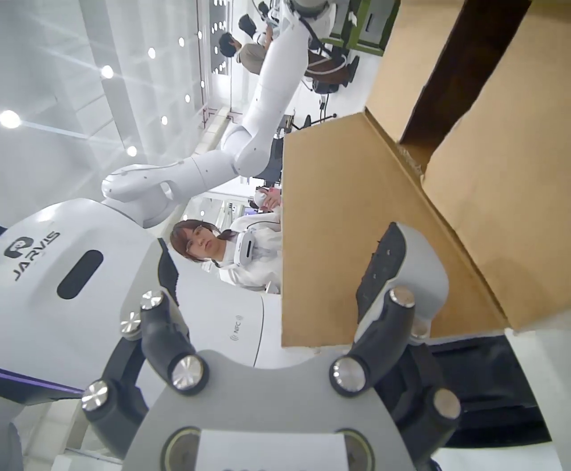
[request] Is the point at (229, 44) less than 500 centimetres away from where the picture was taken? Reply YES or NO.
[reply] YES
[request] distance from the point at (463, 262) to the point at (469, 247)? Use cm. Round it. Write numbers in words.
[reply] one centimetre
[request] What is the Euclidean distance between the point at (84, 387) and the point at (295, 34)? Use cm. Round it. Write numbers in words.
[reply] fifty-nine centimetres
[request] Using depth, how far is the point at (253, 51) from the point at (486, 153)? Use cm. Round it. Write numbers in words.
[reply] two hundred sixty-one centimetres
